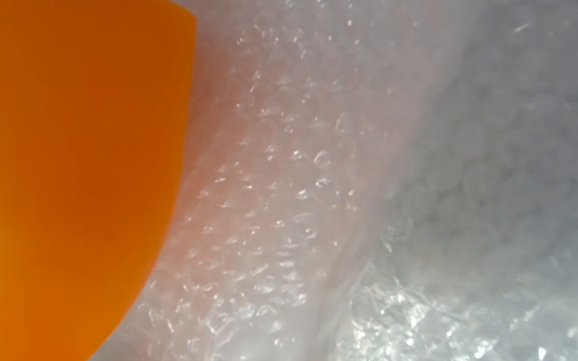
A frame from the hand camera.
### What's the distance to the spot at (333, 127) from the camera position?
Depth: 13.1 centimetres.

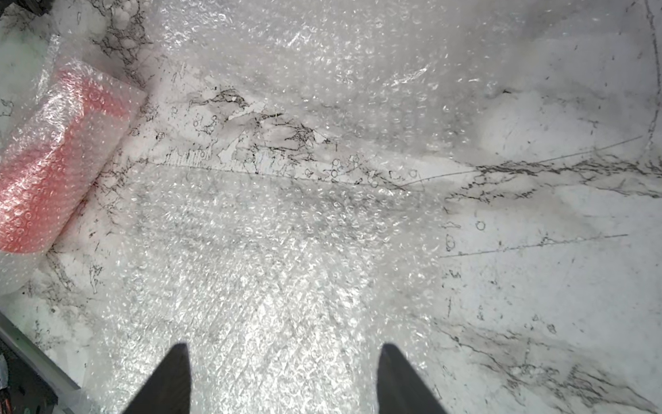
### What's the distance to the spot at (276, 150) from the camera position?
Depth: 33.2 centimetres.

